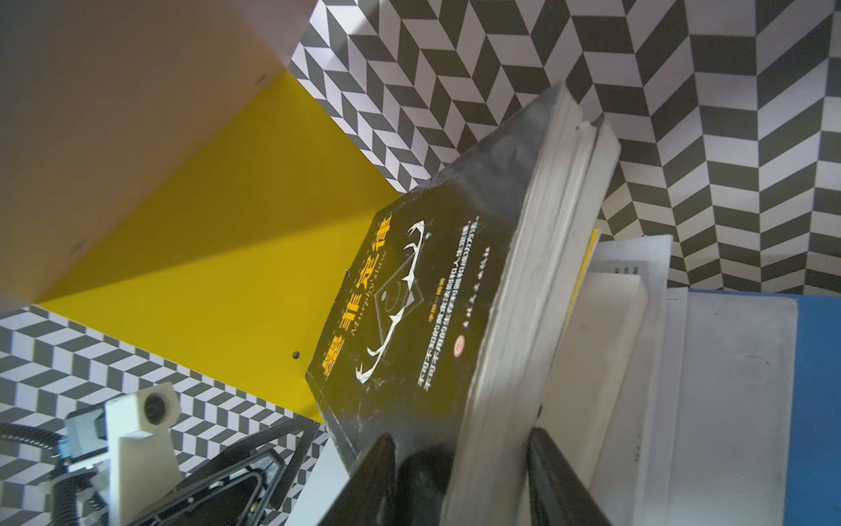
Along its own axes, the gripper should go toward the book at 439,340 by 0.4 cm to the right and 2.0 cm up.
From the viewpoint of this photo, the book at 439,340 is 10.3 cm away.
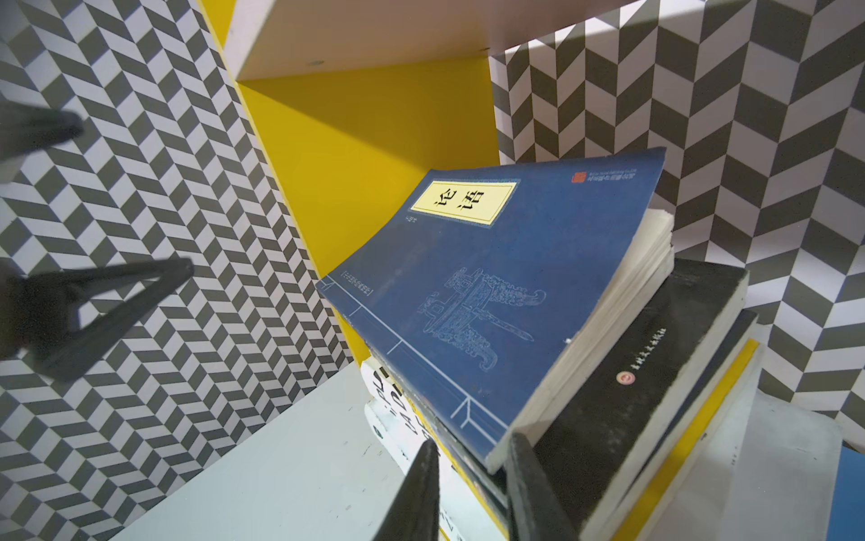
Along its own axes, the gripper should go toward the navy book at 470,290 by 1.3 cm to the right and 2.2 cm up.
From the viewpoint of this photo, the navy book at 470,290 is 13.5 cm away.
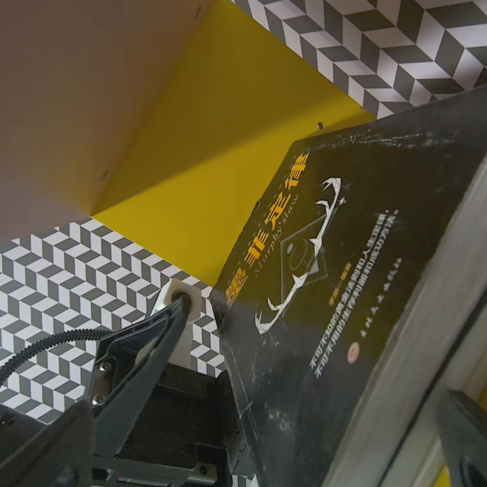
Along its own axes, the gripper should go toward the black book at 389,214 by 5.0 cm to the right and 3.9 cm up.
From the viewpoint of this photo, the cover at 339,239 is 12.8 cm away.
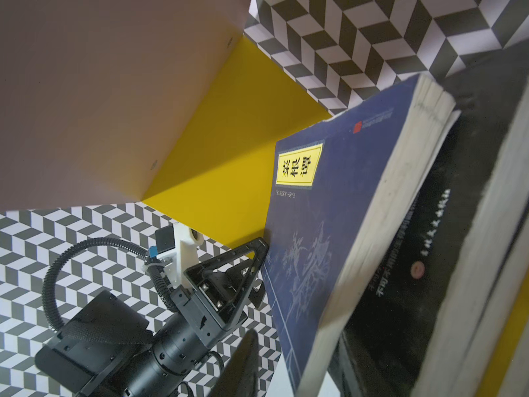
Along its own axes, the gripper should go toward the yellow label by 1.9 cm to the right and 3.5 cm up.
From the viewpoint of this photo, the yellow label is 17.4 cm away.
